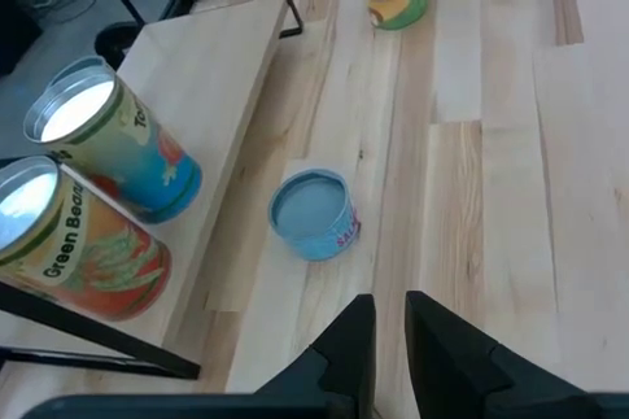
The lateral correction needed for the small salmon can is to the left.
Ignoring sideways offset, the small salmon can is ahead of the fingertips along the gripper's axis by 0.213 metres.
